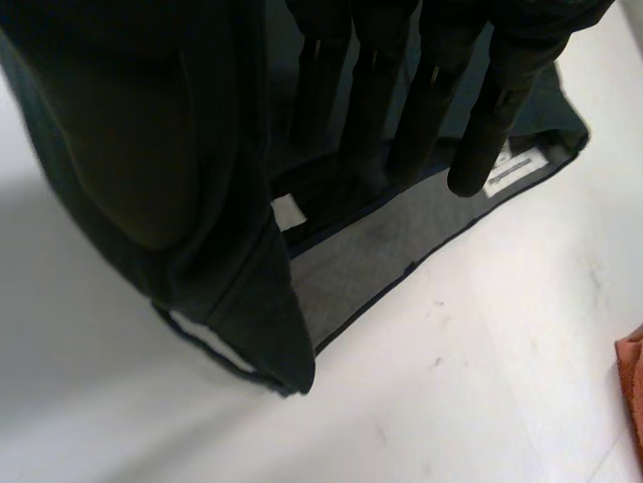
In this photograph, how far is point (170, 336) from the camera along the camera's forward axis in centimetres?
16.2

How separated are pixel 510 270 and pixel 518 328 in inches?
1.62

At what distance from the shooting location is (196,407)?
16.0cm

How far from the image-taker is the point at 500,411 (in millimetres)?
247

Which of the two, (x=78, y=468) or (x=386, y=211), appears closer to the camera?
(x=78, y=468)

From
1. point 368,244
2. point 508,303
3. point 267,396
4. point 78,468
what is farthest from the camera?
point 508,303

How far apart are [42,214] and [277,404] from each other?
122 mm

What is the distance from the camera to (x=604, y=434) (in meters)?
0.30

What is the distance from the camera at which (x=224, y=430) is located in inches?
6.41

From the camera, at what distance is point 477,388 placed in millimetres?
241

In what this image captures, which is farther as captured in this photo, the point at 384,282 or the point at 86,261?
the point at 384,282

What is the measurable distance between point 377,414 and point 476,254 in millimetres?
130

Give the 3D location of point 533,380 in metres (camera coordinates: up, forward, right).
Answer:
(-0.098, 0.270, 0.148)

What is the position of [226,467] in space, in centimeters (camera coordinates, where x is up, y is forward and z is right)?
(-9.3, 16.0, -3.7)

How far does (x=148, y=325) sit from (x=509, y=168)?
0.28 meters

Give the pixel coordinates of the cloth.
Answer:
(202, 222)

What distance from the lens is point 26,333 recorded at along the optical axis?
138mm

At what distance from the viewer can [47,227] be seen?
148mm
